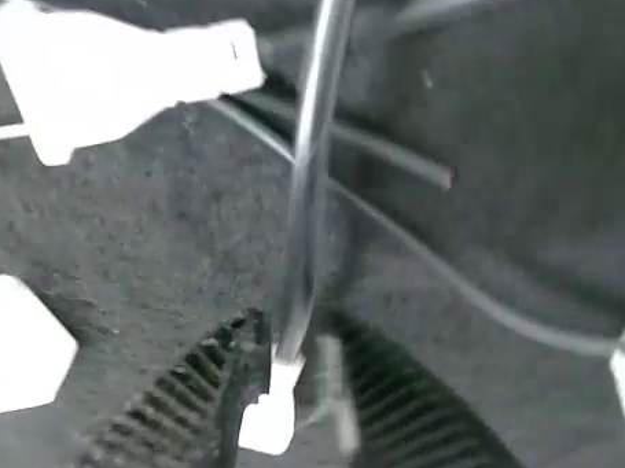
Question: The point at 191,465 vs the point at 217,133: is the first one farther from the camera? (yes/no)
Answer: no

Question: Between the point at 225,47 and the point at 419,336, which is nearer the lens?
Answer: the point at 225,47

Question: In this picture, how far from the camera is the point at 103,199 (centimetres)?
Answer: 13.7 cm

